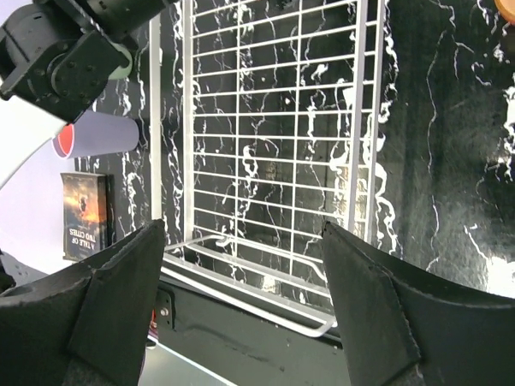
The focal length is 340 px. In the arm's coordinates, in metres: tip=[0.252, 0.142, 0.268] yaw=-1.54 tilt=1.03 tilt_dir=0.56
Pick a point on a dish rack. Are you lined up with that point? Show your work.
Dish rack: pixel (272, 266)
Spot straight below the gripper: (403, 194)
Offset right in the picture ~ -0.167 m
Offset up in the picture ~ -0.105 m
Picture right, in the arm's axes = (cos(yaw), sin(yaw)) = (cos(-1.54), sin(-1.54)) = (0.031, -1.000)
Picture up, in the arm's axes = (-sin(yaw), cos(yaw)) = (1.000, 0.031)
Move = offset right * picture right + offset up * picture up = -0.167 * (0.031, -1.000) + (-0.105) * (1.000, 0.031) = (-0.110, 0.164) m
Goal = tip + move = (0.252, 0.142) + (-0.110, 0.164) = (0.142, 0.306) m
Length of the move = sqrt((-0.110)**2 + 0.164**2) = 0.197 m
Lined up (within 0.02 m)? 0.197 >= 0.02, so no
